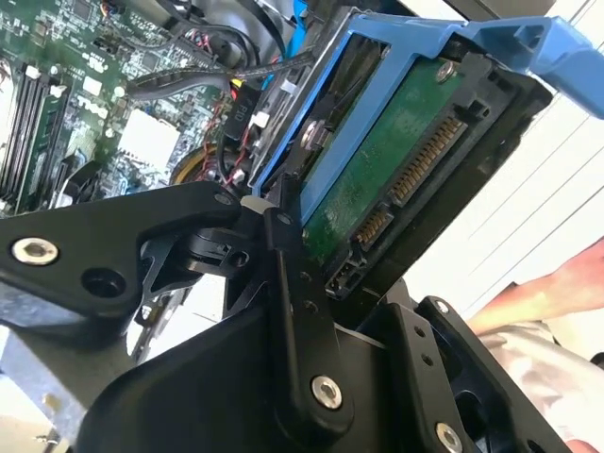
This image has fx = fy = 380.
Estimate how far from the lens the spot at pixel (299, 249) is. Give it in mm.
103
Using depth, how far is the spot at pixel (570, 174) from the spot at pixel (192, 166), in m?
0.380
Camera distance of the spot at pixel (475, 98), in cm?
8.5
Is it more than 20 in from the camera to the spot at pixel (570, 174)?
No.
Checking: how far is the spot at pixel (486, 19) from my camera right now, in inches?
6.6
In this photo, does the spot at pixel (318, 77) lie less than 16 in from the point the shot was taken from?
Yes.
